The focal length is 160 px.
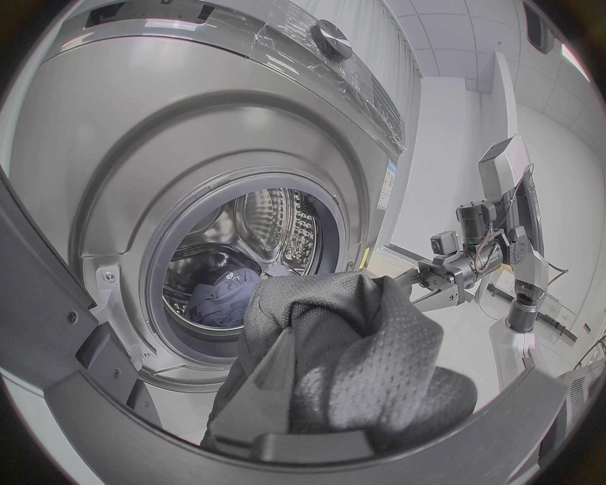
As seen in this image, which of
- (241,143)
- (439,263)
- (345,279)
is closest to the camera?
(345,279)

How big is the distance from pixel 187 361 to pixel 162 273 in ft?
0.491

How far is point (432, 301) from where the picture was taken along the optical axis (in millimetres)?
161

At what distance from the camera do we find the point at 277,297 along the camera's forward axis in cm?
10.6

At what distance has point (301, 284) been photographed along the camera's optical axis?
10.4 centimetres

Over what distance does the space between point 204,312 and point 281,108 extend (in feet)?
1.320

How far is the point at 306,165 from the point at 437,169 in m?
2.555

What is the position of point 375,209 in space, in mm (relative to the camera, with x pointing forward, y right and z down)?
(333, 158, -70)

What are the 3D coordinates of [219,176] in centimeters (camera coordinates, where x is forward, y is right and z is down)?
(12.8, -7.3, -5.7)

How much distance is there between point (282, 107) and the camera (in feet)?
0.435

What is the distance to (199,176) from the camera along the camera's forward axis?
4.66 inches

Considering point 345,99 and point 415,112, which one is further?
point 415,112

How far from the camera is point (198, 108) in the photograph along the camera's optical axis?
0.298 ft

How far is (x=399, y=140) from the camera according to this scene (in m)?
0.282

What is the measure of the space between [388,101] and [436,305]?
356 millimetres

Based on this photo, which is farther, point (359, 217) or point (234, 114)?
point (359, 217)

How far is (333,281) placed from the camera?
0.327 feet
